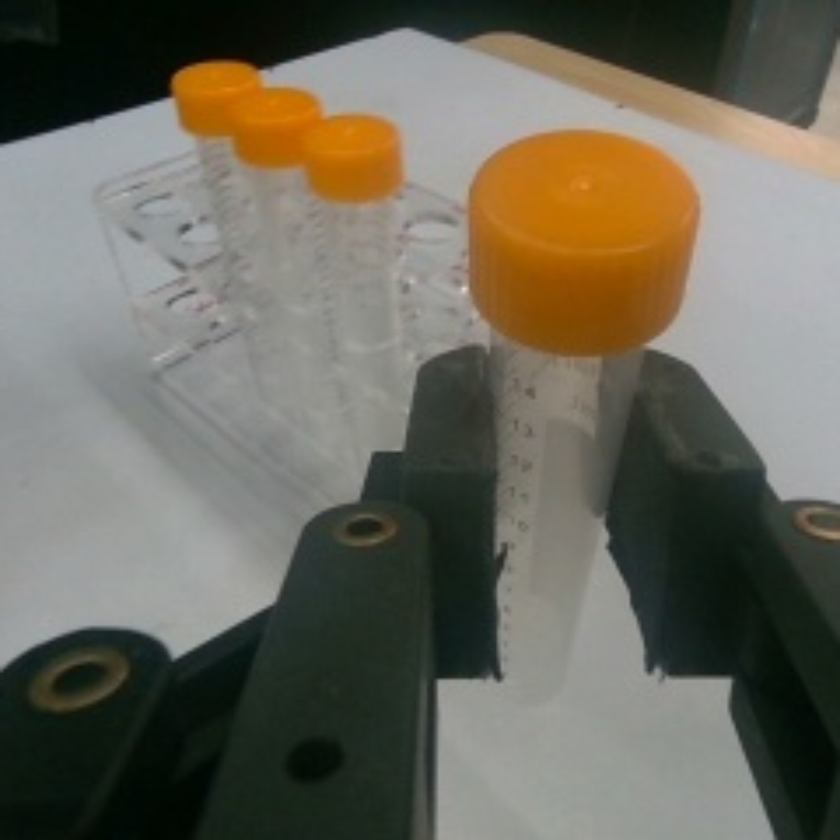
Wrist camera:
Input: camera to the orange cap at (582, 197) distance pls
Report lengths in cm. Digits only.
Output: 6.0
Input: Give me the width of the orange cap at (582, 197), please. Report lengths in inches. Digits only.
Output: 0.7
